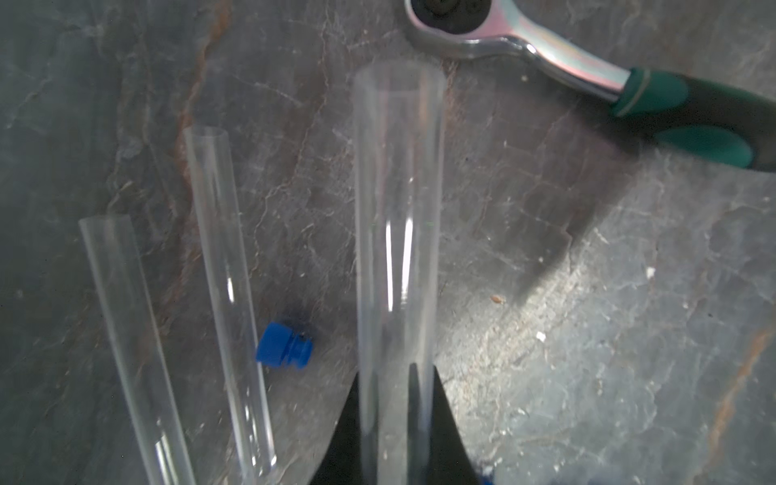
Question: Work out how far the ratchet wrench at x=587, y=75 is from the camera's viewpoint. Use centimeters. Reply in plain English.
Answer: Along the camera's viewing axis, the ratchet wrench at x=587, y=75 is 10.4 centimeters out.

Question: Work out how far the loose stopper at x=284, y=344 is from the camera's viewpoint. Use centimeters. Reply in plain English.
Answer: Along the camera's viewing axis, the loose stopper at x=284, y=344 is 11.2 centimeters out.

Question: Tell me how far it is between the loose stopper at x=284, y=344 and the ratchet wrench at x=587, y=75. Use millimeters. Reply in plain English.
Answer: In the real scene, the loose stopper at x=284, y=344 and the ratchet wrench at x=587, y=75 are separated by 156 millimeters, point to point.

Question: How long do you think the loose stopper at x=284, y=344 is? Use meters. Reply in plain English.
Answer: A ruler laid along the loose stopper at x=284, y=344 would read about 0.022 meters.

